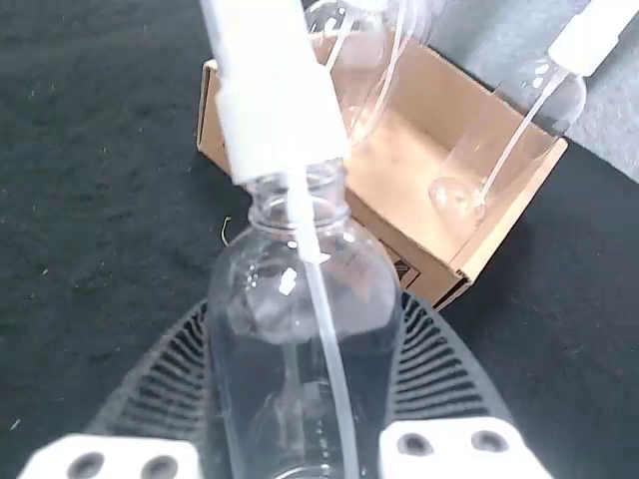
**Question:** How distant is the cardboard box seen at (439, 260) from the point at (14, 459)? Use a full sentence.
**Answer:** The cardboard box seen at (439, 260) lies at a distance from the point at (14, 459) of about 157 millimetres.

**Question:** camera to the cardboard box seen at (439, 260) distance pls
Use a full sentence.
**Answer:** The z-distance from the camera to the cardboard box seen at (439, 260) is 173 millimetres.

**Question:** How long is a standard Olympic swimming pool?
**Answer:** 50 metres

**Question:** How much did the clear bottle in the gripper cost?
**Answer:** The photo can't tell me what it cost.

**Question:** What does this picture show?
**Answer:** A gripper holds a clear spray bottle with a white top over a dark surface, with more such bottles in and around an open cardboard box behind it.

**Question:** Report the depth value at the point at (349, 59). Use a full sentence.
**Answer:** From the lens, the point at (349, 59) is about 195 millimetres away.

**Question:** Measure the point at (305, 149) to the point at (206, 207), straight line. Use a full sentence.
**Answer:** The distance from the point at (305, 149) to the point at (206, 207) is 137 millimetres.

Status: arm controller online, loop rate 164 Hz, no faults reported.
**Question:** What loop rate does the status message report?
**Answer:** 164 Hz

